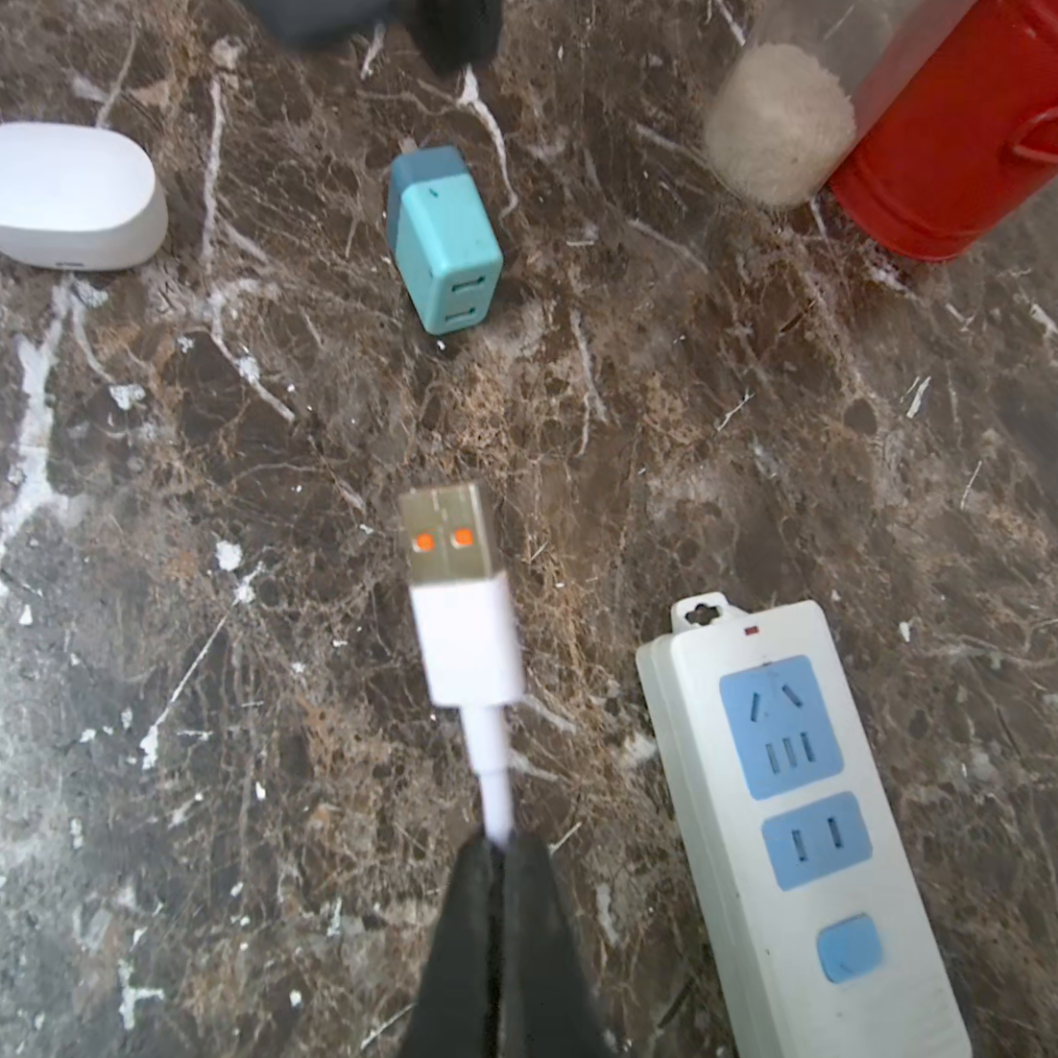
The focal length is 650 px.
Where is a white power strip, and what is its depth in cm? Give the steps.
Pixel: (805, 799)
Endpoints: (692, 874), (894, 821)
Apparent size = sqrt((894 - 692)^2 + (874 - 821)^2) = 209 px
Actual size: about 6.3 cm
Depth = focal length * actual size / apparent size = 650 * 6.3 / 209 = 19.6 cm
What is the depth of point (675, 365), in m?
0.27
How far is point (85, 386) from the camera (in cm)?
21.6
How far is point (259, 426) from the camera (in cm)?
22.4
